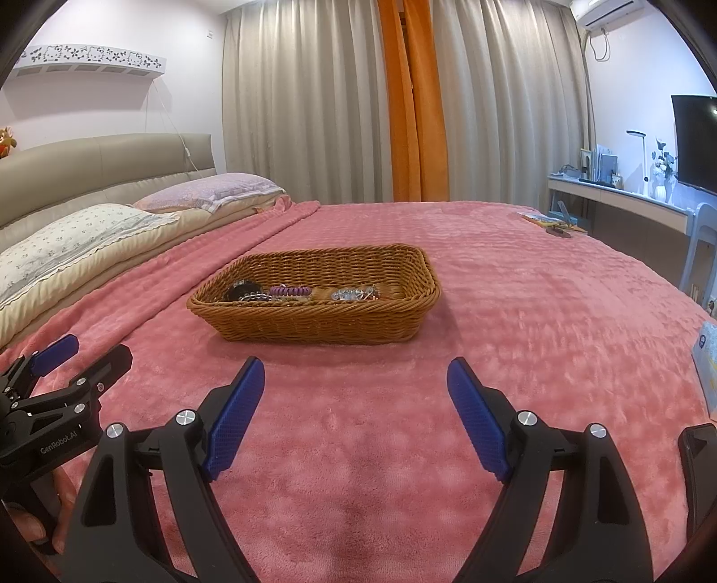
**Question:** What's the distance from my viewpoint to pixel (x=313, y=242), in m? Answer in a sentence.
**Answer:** The estimated depth of pixel (x=313, y=242) from the camera is 0.71 meters.

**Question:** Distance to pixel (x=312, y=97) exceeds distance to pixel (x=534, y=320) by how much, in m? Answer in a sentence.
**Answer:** Seen from the camera, pixel (x=312, y=97) lies further off than pixel (x=534, y=320) by about 1.40 meters.

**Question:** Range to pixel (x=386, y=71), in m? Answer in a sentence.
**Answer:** Along the camera's viewing axis, pixel (x=386, y=71) is 1.54 meters out.

